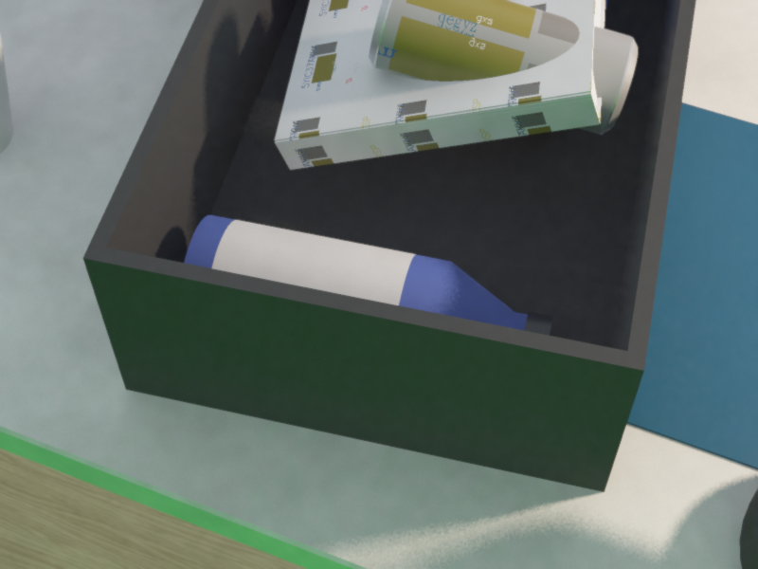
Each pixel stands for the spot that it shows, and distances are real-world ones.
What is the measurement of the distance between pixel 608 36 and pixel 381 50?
0.118 m

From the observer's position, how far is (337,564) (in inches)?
24.77

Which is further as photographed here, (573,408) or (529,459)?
(529,459)

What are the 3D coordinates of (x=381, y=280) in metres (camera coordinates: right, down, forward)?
(0.001, -0.002, 0.640)

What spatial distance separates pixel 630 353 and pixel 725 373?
15.4 centimetres

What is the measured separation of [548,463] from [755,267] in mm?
188

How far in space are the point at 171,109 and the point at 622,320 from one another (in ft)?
0.829

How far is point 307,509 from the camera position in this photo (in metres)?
0.641

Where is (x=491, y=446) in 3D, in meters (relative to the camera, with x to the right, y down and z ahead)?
(0.057, 0.082, 0.636)

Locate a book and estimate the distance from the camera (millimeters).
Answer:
(421, 112), 651 millimeters

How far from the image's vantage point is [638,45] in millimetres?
829

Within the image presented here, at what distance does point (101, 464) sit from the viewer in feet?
2.154

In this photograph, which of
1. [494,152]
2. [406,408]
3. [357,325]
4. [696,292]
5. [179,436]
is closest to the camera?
[357,325]

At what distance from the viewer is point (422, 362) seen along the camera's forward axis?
587mm

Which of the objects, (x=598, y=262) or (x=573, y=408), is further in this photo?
(x=598, y=262)

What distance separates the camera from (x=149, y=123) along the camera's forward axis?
63.2 cm

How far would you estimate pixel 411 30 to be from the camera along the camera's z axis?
64.4 cm

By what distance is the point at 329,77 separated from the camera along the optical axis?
27.34 inches
